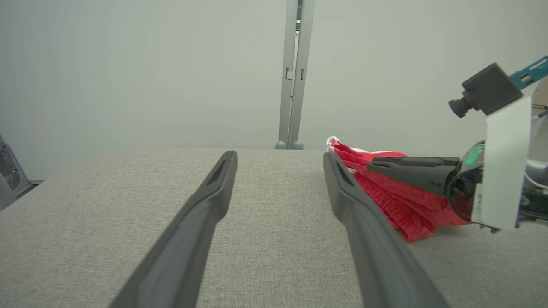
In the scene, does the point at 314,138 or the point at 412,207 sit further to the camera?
the point at 314,138

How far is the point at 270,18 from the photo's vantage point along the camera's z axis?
607mm

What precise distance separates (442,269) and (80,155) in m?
1.064

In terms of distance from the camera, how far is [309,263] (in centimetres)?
22.1

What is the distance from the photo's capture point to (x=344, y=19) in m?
0.619

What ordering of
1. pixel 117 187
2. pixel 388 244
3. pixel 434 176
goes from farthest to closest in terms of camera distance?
pixel 117 187 → pixel 434 176 → pixel 388 244

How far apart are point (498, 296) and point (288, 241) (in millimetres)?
223

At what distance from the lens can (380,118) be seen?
777mm

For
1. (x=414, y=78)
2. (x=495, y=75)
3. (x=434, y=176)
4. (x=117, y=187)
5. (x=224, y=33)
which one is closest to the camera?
(x=495, y=75)

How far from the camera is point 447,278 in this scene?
0.211m

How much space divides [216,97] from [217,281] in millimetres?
599

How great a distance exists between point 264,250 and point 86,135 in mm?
839

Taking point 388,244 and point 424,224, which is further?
point 424,224

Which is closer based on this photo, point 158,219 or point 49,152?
point 158,219

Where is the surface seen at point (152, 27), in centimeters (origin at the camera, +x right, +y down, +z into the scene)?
(-35.1, -34.8, 59.4)

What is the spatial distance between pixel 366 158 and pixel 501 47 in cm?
84.6

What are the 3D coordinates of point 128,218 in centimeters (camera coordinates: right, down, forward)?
(-18.7, 9.4, 26.6)

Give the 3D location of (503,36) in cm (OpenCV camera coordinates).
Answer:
(78.4, -37.6, 66.0)

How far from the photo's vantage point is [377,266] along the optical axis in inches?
2.39

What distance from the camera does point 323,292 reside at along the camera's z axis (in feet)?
0.645

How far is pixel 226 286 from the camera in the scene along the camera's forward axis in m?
0.198

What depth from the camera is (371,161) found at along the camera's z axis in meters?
0.260

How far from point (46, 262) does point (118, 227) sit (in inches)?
2.90
